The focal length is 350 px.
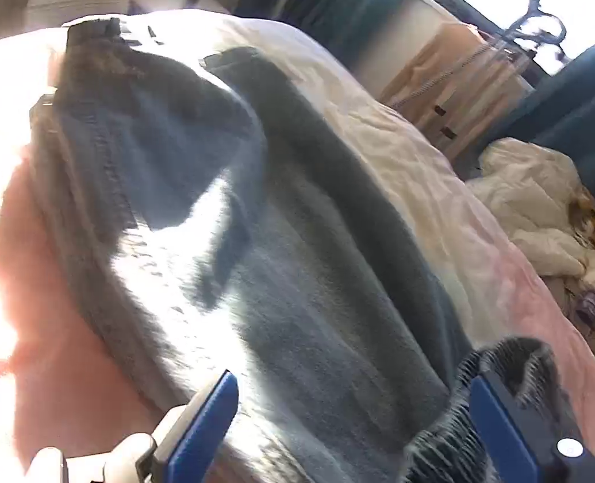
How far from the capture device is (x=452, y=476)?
121mm

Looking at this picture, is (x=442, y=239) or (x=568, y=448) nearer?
(x=568, y=448)

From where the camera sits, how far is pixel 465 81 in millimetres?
1035

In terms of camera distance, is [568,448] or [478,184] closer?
[568,448]

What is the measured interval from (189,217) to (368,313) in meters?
0.124

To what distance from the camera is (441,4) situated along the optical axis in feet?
3.949

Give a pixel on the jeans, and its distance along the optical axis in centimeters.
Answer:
(295, 290), 20.6 centimeters

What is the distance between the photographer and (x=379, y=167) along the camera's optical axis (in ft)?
1.143

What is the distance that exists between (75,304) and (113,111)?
0.097m

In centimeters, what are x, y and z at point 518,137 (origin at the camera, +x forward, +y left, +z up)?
(109.9, -81.0, 41.9)

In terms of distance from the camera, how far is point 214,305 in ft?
0.532

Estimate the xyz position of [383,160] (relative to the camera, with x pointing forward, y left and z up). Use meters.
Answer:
(0.359, -0.089, 0.087)

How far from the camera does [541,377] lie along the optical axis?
0.555ft

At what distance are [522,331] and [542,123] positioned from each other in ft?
3.553

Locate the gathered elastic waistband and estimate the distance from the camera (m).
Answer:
(444, 474), 0.123 m

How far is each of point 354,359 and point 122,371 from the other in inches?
5.11

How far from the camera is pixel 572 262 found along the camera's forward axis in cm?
74.4

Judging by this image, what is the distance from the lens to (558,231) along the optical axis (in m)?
0.803
